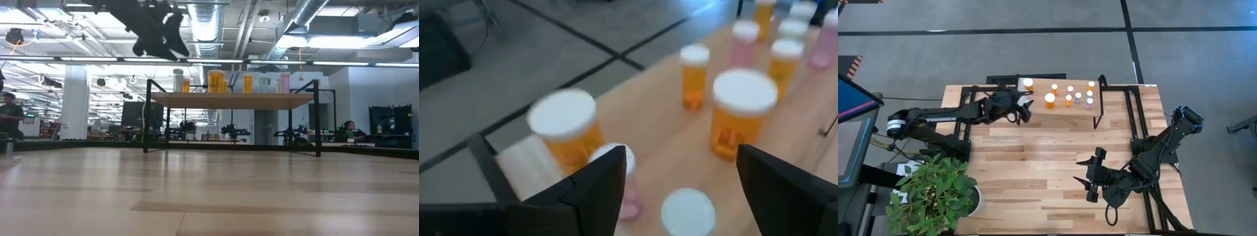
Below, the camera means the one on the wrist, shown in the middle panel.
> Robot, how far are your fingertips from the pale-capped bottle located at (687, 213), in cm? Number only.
3.2
